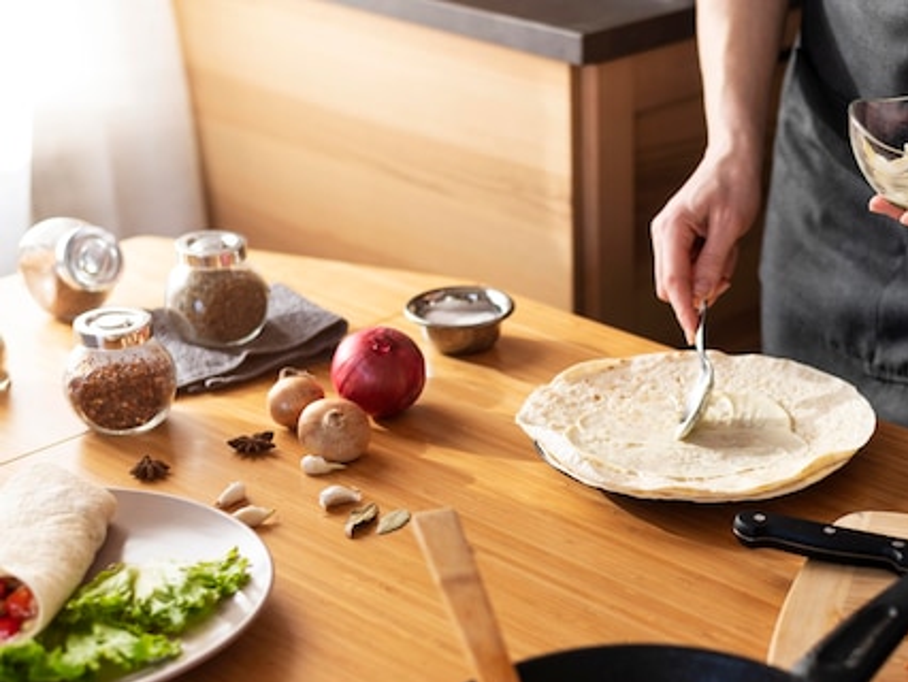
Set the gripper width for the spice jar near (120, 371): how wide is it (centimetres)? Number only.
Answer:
8
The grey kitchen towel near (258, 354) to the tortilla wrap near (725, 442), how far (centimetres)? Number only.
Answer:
39
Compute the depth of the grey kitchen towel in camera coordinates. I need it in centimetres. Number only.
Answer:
185
